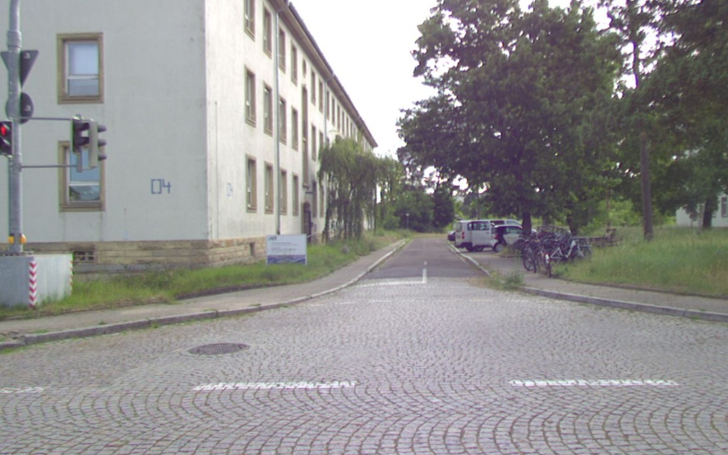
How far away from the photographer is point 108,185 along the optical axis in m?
21.8

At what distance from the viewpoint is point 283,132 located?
33.3 meters

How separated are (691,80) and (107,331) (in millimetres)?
12137

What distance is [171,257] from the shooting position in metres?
21.6

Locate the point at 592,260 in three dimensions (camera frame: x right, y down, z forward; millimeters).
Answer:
(7204, 1032, 20290)

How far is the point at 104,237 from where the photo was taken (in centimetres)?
2187

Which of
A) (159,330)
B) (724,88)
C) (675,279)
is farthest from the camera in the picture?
(675,279)

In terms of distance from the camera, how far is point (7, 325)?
1072 cm

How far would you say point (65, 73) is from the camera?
2211 cm

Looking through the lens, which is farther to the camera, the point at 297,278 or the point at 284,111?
the point at 284,111

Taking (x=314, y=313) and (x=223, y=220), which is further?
(x=223, y=220)

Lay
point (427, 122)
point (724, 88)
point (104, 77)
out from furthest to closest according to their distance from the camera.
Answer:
point (427, 122)
point (104, 77)
point (724, 88)

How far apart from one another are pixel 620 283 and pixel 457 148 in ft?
50.4

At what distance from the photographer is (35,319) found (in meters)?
11.5

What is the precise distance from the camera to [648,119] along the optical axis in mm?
12151

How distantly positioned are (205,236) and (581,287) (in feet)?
40.0

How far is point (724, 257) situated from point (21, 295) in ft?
53.7

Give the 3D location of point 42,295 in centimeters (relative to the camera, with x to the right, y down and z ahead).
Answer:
(-575, 119, 1209)

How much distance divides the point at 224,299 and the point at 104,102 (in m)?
10.6

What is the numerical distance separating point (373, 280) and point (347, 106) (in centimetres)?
3961

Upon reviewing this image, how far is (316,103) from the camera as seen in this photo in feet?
139

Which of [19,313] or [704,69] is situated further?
[704,69]

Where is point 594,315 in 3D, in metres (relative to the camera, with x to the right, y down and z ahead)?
(3.74, 1.39, 10.47)
